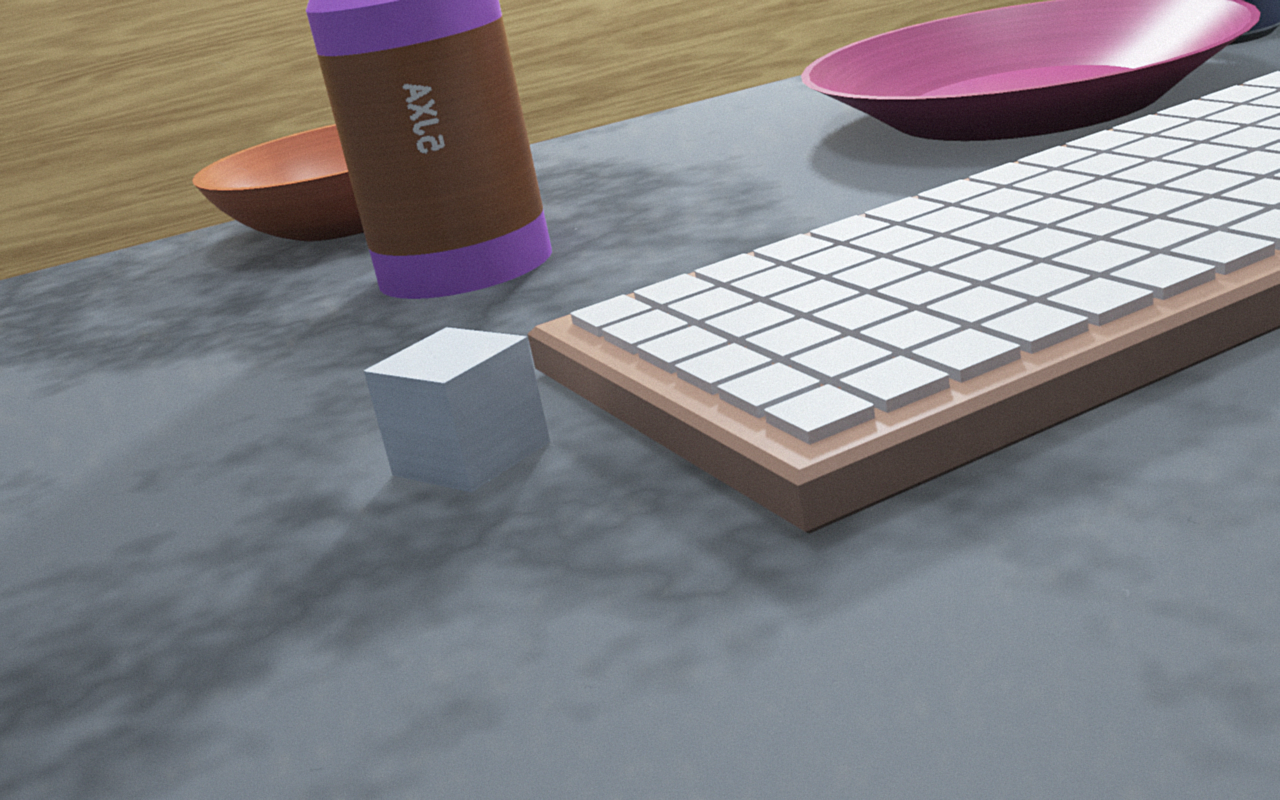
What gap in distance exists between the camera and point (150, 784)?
24.0 centimetres

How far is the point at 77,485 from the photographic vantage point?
0.373 m

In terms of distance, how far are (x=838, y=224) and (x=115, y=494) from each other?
0.678ft

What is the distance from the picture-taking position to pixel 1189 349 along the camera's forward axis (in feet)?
1.024

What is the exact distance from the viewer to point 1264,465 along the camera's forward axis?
0.889 feet

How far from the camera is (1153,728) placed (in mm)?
207

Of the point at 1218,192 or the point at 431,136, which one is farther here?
the point at 431,136

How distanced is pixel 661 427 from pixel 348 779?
118 millimetres

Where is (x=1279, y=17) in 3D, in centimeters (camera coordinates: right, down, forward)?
(26.6, -15.9, 59.6)

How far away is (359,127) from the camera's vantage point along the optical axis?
17.87 inches

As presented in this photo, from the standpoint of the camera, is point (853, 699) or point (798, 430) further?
point (798, 430)

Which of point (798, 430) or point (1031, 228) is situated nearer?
point (798, 430)

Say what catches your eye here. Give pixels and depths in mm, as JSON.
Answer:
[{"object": "plate", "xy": [1028, 61], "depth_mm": 609}]

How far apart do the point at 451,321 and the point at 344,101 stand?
7.9 centimetres

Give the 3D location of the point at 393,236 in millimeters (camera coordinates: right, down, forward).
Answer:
(-80, -53, 466)

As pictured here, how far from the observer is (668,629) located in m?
0.256

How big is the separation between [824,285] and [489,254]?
14.5cm

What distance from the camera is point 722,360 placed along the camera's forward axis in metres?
0.325
